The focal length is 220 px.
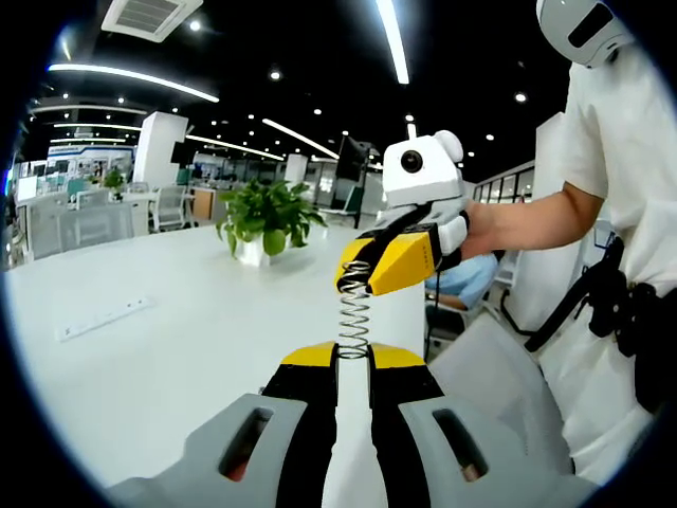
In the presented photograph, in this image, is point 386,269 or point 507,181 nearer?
point 386,269

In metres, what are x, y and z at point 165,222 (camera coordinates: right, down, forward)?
(-2.280, -0.327, 2.095)

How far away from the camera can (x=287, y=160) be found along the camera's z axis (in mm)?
5544

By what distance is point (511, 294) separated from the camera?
245.6 centimetres

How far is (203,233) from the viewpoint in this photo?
97.6 cm

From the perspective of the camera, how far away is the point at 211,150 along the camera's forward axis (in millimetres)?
5054

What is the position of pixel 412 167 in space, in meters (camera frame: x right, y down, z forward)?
(0.062, -0.080, 0.206)

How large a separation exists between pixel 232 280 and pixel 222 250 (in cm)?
29.7

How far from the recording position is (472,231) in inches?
8.99

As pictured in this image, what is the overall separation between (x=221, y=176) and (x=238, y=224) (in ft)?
19.332

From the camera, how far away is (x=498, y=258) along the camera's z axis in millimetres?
1015

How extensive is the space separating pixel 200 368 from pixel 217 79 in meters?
4.267

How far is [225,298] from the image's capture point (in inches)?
18.96

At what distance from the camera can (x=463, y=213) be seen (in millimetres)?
179

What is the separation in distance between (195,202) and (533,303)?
5.976m

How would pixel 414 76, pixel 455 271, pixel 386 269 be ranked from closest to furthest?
pixel 386 269 → pixel 455 271 → pixel 414 76

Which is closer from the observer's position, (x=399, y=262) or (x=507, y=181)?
(x=399, y=262)

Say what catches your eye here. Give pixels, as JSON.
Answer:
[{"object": "spring", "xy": [353, 312]}]
